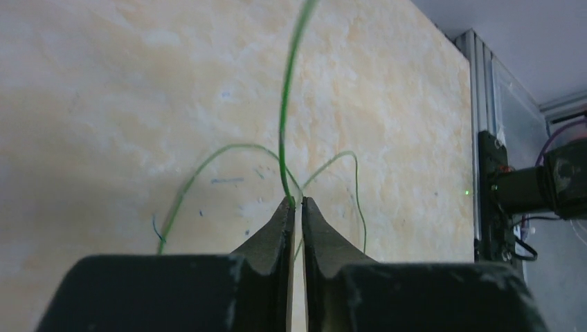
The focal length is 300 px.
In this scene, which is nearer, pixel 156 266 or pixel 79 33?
pixel 156 266

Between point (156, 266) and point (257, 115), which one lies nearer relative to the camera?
point (156, 266)

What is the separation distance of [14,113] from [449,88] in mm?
482

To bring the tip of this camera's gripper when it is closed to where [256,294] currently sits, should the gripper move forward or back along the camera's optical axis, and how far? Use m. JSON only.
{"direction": "back", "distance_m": 0.109}

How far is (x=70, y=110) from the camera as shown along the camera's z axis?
16.7 centimetres

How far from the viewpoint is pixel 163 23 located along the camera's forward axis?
0.211m

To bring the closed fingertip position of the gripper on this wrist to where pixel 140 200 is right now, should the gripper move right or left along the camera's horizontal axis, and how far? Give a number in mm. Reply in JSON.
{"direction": "left", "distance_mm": 94}

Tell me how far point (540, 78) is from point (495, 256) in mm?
445

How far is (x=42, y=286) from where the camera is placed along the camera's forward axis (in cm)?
14.4

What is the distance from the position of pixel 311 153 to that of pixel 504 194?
30.8 centimetres

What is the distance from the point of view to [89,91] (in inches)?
6.88

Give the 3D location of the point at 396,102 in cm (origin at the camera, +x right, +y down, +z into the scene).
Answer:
(11.6, -7.5, 35.4)

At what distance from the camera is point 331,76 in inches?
11.83

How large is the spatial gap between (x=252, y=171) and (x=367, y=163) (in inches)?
5.07

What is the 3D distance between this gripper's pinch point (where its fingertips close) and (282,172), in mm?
90

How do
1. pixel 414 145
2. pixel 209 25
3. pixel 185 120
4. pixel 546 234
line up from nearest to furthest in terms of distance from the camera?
pixel 185 120 < pixel 209 25 < pixel 414 145 < pixel 546 234

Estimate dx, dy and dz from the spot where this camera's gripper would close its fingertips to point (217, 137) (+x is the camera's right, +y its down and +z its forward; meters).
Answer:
(-0.058, -0.040, 0.066)

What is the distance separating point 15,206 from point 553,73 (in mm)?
817

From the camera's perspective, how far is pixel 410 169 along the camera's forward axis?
339 mm

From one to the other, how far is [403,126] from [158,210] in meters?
0.281

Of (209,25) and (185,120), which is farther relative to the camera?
(209,25)

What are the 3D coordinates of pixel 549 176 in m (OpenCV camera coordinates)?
(0.305, 0.012, 0.359)

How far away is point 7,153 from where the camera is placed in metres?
0.148

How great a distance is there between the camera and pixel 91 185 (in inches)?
6.48

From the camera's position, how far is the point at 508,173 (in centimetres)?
40.9

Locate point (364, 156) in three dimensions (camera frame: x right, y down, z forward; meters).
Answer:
(0.066, -0.009, 0.299)

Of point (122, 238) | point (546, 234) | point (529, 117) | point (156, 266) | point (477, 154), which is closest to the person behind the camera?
point (156, 266)
